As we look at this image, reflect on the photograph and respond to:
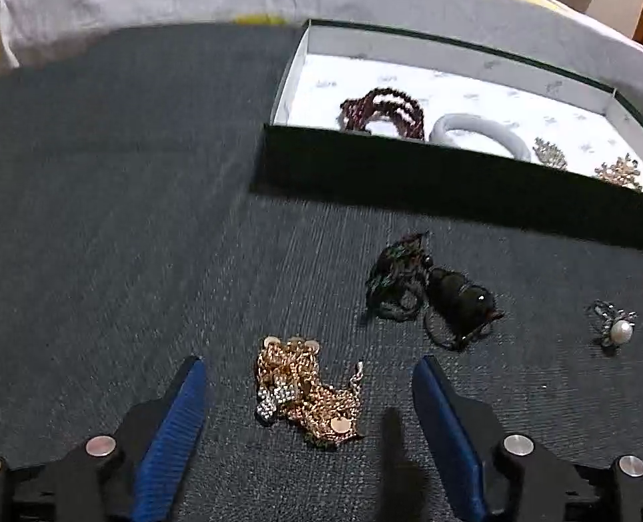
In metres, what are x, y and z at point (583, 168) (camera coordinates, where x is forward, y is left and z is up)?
(0.261, -0.199, 0.070)

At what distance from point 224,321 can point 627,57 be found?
0.678 m

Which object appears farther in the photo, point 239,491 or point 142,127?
point 142,127

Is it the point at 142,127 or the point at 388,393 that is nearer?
the point at 388,393

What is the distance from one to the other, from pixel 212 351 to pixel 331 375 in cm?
4.3

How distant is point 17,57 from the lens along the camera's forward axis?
0.523m

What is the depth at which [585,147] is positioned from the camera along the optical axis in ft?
0.942

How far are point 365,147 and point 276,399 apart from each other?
0.118 meters

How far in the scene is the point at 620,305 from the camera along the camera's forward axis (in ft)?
0.572

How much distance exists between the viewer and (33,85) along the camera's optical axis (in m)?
0.290

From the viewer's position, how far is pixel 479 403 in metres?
0.089

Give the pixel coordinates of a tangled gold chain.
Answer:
(305,395)

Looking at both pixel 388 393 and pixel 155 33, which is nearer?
pixel 388 393

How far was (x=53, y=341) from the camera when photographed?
0.444ft

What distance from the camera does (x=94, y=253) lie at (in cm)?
16.7

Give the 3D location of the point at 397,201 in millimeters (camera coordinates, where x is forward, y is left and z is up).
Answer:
(208, -39, 31)

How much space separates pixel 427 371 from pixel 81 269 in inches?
5.82

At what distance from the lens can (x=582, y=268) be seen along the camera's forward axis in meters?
0.190
